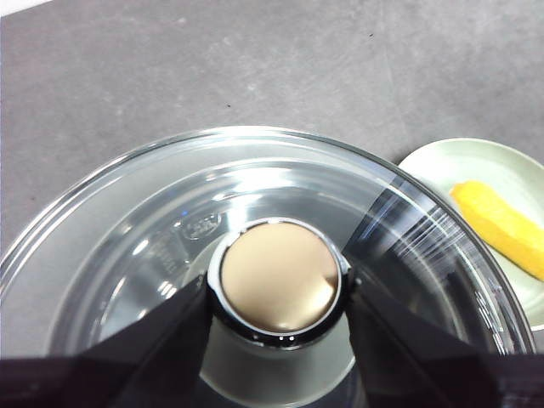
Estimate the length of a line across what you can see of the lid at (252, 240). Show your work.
Real span ~ 23.7 cm
Edge pixels: (15, 242), (477, 239)
Span in the image = sqrt((477 - 15)**2 + (242 - 239)**2) = 462 px
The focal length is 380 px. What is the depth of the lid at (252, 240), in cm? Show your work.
Distance = focal length * real span / span in the image = 380 * 23.7 / 462 = 19.5 cm
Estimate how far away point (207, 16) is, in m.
0.540
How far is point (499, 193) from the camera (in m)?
0.420
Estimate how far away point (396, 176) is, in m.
0.211
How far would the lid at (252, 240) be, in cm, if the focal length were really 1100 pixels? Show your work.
Distance = focal length * real span / span in the image = 1100 * 23.7 / 462 = 56.4 cm
